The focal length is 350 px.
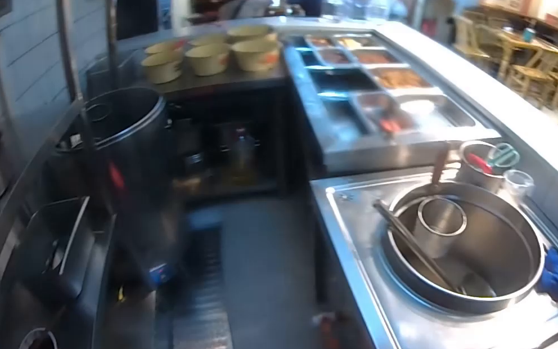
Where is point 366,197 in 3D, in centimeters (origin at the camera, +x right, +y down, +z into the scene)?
(23.7, 6.4, 91.7)

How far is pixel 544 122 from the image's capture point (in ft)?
3.33

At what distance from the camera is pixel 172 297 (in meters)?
1.61

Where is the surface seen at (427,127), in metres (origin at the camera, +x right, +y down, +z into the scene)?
(0.506, -0.171, 1.113)

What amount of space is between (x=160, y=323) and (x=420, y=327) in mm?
1371

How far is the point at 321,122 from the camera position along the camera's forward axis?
3.857 feet

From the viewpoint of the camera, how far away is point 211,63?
1.80 metres

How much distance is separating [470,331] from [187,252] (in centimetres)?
144.0

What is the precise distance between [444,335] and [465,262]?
0.39m

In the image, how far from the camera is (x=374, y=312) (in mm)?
631

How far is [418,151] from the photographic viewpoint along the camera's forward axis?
1.10m

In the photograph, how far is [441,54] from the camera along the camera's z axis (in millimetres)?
1598

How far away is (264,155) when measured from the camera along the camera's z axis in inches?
77.07

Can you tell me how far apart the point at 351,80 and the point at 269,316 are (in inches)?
42.18

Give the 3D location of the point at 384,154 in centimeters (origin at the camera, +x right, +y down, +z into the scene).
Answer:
(34.3, -6.9, 108.9)

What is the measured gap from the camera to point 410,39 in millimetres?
1823
